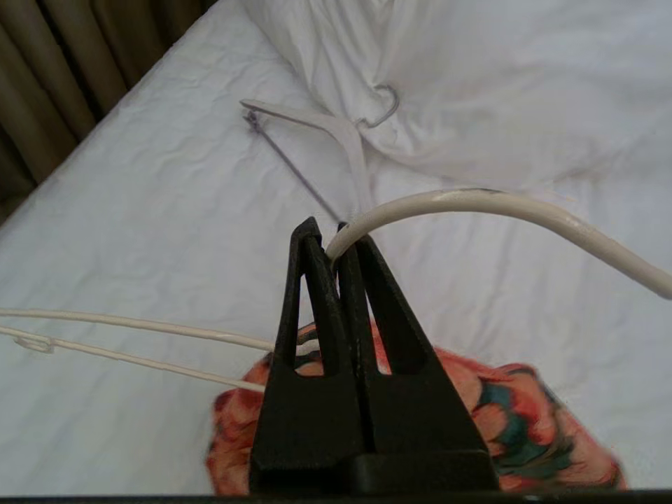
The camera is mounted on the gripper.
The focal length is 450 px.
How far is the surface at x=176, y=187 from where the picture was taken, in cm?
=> Close to 84.3 cm.
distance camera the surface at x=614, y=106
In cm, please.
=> It's roughly 76.1 cm from the lens.
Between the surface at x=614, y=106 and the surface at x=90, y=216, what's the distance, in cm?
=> They're about 91.7 cm apart.
